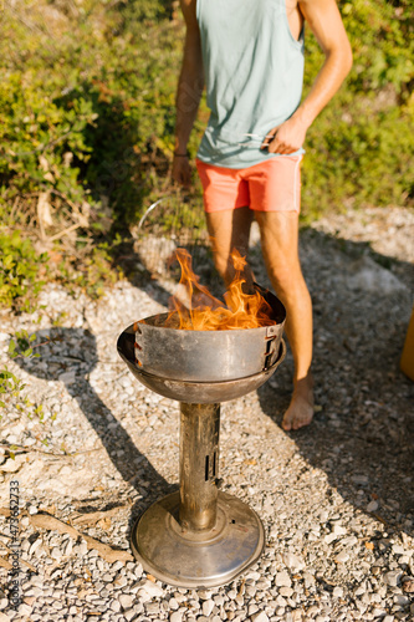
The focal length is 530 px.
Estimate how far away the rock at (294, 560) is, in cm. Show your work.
Endpoints: (283, 557), (304, 566)
True span ≈ 10.4 cm
Apparent span = sqrt((304 - 283)^2 + (566 - 557)^2) = 23 px
Depth = focal length * true span / apparent span = 530 * 10.4 / 23 = 239.7 cm
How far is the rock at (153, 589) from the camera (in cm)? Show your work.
Endpoints: (141, 594), (163, 594)
True span ≈ 9.3 cm
Apparent span = 163 - 141 = 22 px
Depth = focal length * true span / apparent span = 530 * 9.3 / 22 = 224.0 cm
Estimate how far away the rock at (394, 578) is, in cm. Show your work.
Endpoints: (383, 577), (401, 577)
True span ≈ 7.5 cm
Apparent span = 401 - 383 = 18 px
Depth = focal length * true span / apparent span = 530 * 7.5 / 18 = 220.8 cm
